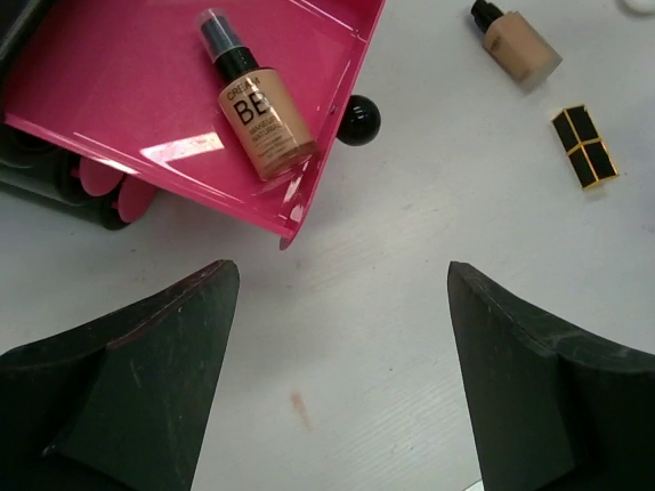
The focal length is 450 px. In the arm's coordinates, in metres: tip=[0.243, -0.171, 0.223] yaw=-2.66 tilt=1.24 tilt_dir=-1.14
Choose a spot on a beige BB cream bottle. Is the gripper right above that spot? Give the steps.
Beige BB cream bottle: pixel (260, 114)
Where the gripper would land: (309, 336)
Error right in the image ≈ -0.038 m
Error up in the image ≈ 0.096 m
Image right, in the arm's axes = (cos(yaw), sin(yaw)) = (cos(-2.66), sin(-2.66)) = (-0.886, -0.463)
Image up, in the arm's axes = (-sin(yaw), cos(yaw)) = (0.463, -0.886)
Move = error right · image right + error up · image up = -0.038 · (-0.886, -0.463) + 0.096 · (0.463, -0.886) = (0.078, -0.067) m
Target = tip + move = (0.243, -0.171) + (0.078, -0.067) = (0.321, -0.238) m
Distance to move = √(0.078² + (-0.067)²) = 0.103 m
Lined up (within 0.02 m)? 0.103 ≥ 0.02, so no
